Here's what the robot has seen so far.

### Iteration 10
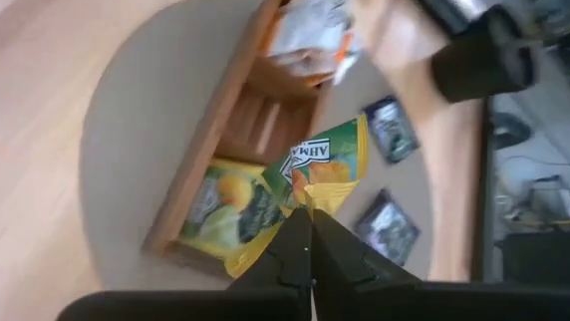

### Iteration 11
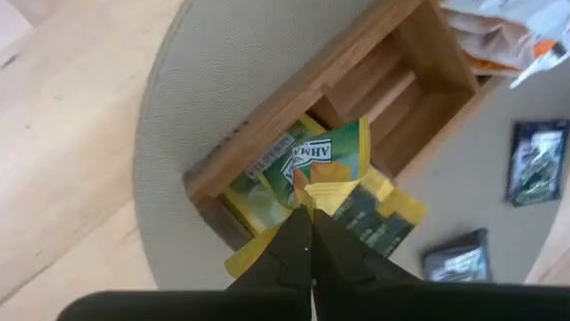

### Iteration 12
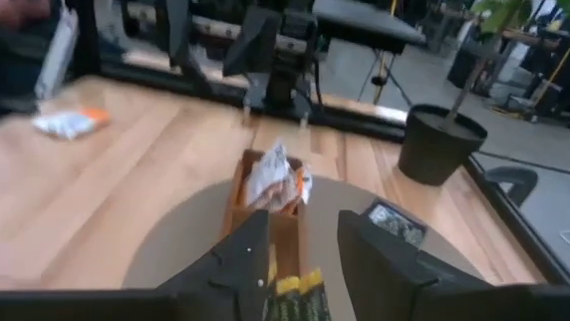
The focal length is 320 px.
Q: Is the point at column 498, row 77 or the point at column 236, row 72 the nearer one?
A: the point at column 236, row 72
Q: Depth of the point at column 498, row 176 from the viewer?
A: about 537 mm
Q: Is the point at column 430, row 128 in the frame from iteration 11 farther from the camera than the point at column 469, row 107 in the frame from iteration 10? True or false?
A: false
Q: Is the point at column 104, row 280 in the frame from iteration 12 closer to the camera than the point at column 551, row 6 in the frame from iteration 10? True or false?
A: true
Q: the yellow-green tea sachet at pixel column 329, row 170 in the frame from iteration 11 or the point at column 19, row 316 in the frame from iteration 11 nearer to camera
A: the yellow-green tea sachet at pixel column 329, row 170 in the frame from iteration 11
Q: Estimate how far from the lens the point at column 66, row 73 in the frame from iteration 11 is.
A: about 161 mm
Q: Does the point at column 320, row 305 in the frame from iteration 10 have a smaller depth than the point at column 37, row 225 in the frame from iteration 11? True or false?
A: true
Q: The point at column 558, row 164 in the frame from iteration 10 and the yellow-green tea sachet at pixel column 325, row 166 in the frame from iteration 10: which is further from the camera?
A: the point at column 558, row 164 in the frame from iteration 10
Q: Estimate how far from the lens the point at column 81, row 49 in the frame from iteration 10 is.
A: about 223 mm
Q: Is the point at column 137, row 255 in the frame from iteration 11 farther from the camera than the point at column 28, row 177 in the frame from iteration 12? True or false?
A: false
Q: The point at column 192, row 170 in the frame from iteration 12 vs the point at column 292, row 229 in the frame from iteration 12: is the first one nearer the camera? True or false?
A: false
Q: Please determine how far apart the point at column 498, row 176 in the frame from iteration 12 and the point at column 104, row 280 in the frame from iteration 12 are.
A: about 580 mm
